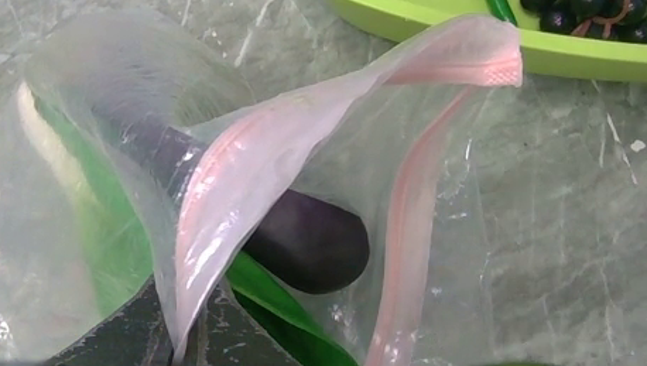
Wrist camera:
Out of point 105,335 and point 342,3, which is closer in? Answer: point 105,335
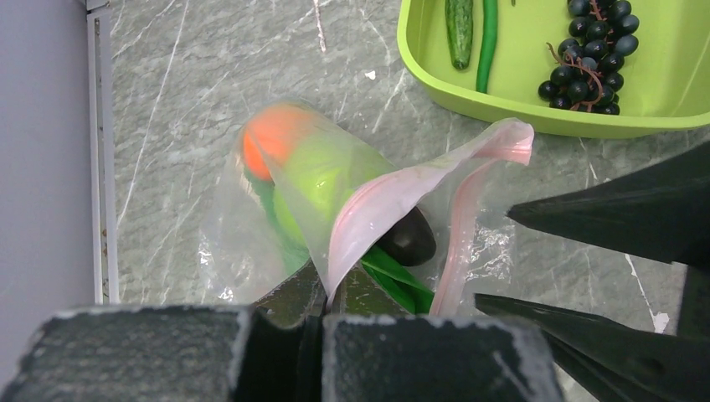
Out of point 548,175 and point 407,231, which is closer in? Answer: point 407,231
